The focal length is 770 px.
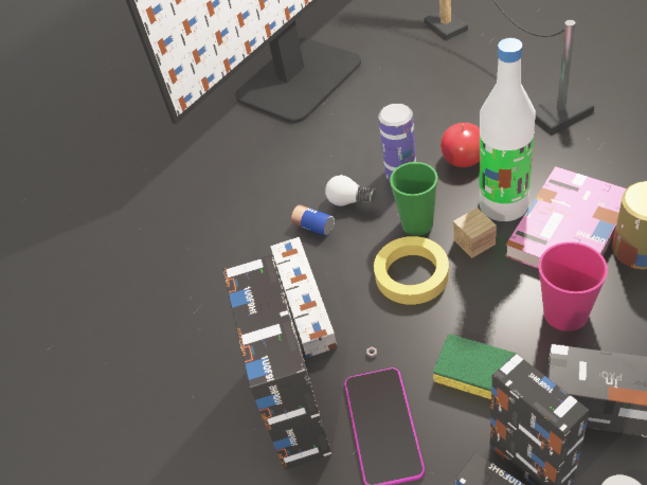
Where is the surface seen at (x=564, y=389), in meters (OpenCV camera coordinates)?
(0.286, 0.173, 0.917)

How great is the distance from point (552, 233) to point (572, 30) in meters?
0.328

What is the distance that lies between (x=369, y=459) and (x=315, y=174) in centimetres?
53.2

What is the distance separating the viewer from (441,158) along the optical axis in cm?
130.5

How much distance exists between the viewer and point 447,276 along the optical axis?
1127mm

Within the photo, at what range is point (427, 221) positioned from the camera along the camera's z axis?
117.9 centimetres

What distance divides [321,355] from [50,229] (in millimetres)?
560

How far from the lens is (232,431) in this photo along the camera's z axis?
40.53 inches

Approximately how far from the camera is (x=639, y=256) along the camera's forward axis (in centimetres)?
107.8

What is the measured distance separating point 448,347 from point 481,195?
277 mm

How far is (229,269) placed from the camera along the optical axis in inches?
37.00

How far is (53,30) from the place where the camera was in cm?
175.9

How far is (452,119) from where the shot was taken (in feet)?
4.478

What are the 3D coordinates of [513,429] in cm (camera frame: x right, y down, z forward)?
(21.4, 21.0, 87.4)

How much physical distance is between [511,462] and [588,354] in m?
0.160

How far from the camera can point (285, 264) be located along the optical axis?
3.789 ft

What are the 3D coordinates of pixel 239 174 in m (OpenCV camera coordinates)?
(-0.147, -0.120, 1.353)
